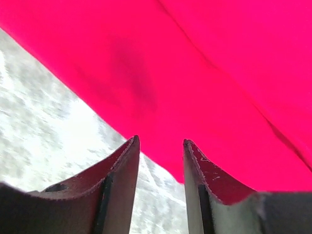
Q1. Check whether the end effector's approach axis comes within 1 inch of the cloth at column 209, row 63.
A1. No.

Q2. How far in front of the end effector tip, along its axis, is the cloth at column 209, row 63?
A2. 3.4 inches.

